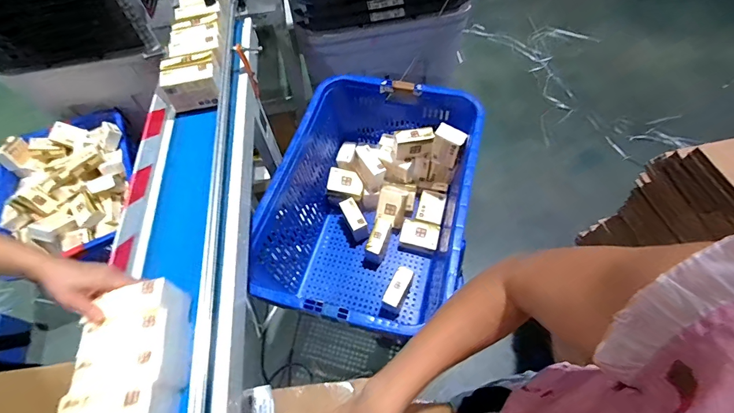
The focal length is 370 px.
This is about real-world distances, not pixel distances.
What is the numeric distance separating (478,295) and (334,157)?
37.61 inches

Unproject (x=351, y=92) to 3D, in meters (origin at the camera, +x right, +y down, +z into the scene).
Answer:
(-0.049, -0.363, 1.154)

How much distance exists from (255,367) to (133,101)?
1.232 m

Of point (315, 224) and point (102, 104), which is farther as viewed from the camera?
point (102, 104)

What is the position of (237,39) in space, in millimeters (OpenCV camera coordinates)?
(-355, -461, 1007)

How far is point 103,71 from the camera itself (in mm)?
1472

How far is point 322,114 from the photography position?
111.3 centimetres

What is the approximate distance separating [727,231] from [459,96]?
0.662 m

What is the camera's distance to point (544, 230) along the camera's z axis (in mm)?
1806

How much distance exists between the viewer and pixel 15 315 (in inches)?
54.89

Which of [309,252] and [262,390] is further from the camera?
[309,252]

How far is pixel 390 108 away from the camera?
1.175 meters

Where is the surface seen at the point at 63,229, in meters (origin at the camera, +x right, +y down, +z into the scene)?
(-1.073, 0.080, 1.306)

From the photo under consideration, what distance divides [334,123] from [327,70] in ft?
1.140

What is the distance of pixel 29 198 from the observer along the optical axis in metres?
1.305

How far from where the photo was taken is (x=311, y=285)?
1164 millimetres

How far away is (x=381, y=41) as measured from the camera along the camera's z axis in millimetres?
1423

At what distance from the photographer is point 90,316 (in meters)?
0.540

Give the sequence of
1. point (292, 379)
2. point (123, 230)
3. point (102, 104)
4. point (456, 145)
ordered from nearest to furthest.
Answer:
point (123, 230)
point (456, 145)
point (292, 379)
point (102, 104)

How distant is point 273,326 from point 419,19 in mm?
1313

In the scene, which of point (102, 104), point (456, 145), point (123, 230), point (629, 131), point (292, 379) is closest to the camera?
point (123, 230)

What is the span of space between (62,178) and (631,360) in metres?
1.758
